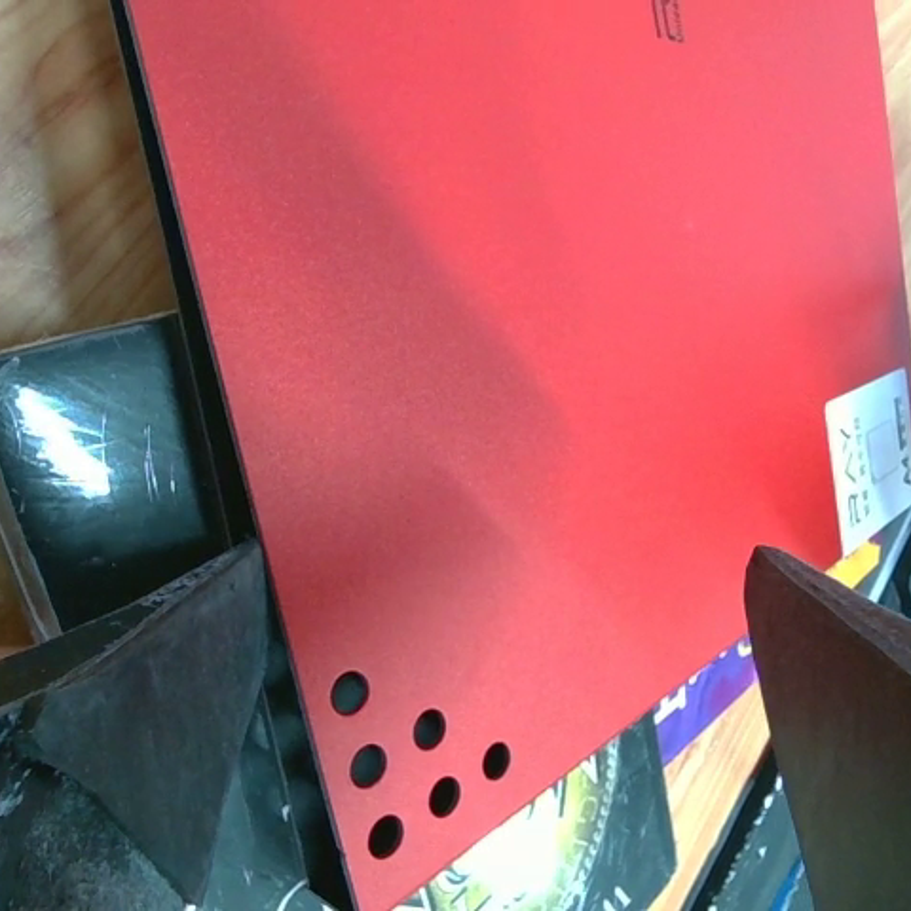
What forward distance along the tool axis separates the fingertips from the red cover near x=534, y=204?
The approach depth from the fingertips to the red cover near x=534, y=204 is about 3.1 inches.
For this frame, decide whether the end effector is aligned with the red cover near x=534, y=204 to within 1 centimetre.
No.
